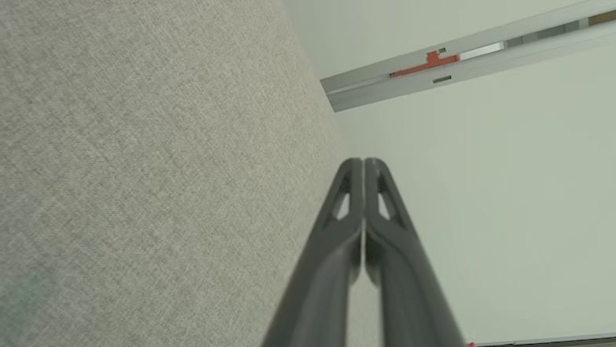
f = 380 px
Along the camera's viewing axis, pixel (215, 47) is 256 mm out.
The camera sees pixel (79, 304) at a depth of 158 mm.
In this image, the depth of pixel (340, 87) is roughly 763 mm.
Along the camera's viewing axis, pixel (284, 57) is 350 mm out.
